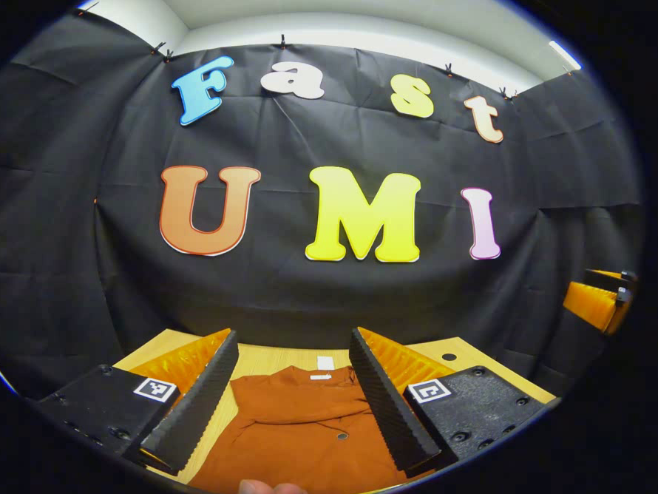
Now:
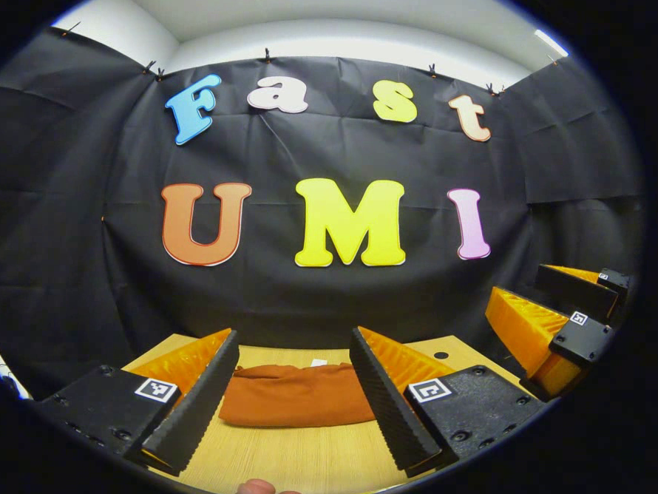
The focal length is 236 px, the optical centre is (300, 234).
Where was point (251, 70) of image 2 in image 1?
[265, 55]
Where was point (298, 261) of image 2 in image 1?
[308, 254]
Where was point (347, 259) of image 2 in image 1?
[360, 254]
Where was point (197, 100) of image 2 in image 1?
[207, 80]
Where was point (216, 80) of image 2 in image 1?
[229, 62]
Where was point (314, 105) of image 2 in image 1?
[330, 92]
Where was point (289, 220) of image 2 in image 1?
[301, 210]
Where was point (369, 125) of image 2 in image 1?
[385, 117]
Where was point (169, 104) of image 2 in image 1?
[176, 84]
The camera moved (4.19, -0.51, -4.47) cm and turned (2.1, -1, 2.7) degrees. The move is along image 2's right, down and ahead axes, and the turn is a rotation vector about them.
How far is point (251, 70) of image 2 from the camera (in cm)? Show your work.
Same point in image 1: (265, 55)
Lens distortion: too large to triangulate
Depth by eye ≈ 74.9 cm
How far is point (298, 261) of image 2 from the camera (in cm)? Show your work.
Same point in image 1: (308, 254)
Lens distortion: small
Without the rotation = (308, 254) rotated by (-2.1, 1, -2.7) degrees = (313, 262)
Shift in x = 313 − 298 = 15 px
Pixels from centre = 313 − 300 = 13 px
Depth = (focal length × move right − pixels from centre × move ahead) ÷ shift = (236 × 4.19 − 13 × (-4.47)) ÷ 15 = (988.84 − (-58.11)) ÷ 15 = 1046.95 ÷ 15 = 69.8 cm
